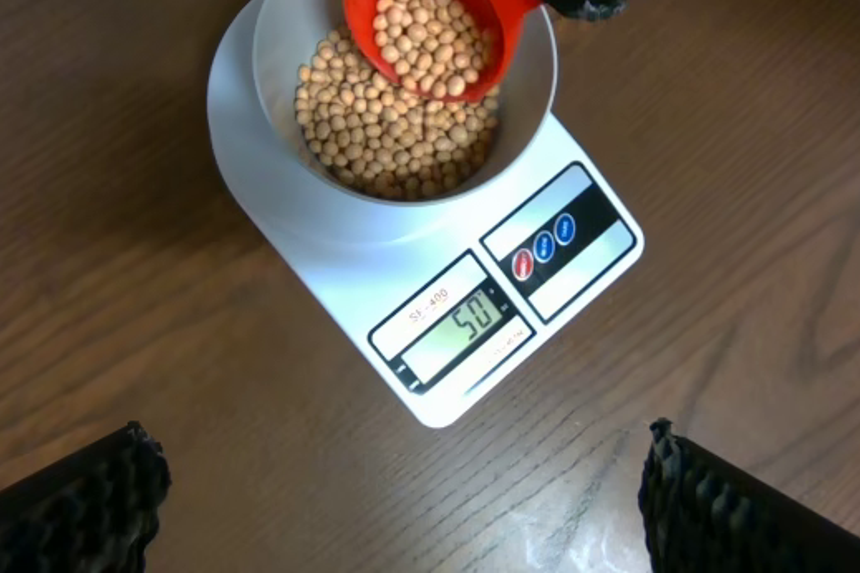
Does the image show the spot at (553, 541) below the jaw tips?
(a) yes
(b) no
(a) yes
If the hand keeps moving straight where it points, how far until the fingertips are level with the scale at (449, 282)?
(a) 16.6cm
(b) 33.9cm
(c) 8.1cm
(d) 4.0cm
(a) 16.6cm
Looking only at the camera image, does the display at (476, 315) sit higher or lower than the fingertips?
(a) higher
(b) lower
(a) higher
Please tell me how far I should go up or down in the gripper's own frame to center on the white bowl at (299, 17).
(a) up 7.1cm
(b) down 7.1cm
(a) up 7.1cm
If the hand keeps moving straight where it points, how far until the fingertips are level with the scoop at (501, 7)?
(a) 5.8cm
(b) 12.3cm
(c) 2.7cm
(b) 12.3cm
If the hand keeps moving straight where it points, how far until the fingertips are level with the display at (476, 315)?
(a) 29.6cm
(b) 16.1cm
(b) 16.1cm
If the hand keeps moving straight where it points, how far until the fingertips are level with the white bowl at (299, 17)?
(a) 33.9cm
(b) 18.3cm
(b) 18.3cm
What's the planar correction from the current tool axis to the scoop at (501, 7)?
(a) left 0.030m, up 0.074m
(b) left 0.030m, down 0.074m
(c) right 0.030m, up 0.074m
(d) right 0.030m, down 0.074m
(c) right 0.030m, up 0.074m
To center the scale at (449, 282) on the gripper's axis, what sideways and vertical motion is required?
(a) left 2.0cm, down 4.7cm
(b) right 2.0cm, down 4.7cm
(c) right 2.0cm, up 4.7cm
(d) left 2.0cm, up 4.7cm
(b) right 2.0cm, down 4.7cm
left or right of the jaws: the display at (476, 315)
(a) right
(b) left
(a) right
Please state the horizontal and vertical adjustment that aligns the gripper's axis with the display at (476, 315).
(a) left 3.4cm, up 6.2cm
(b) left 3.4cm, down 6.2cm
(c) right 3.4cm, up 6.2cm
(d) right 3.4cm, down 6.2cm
(d) right 3.4cm, down 6.2cm
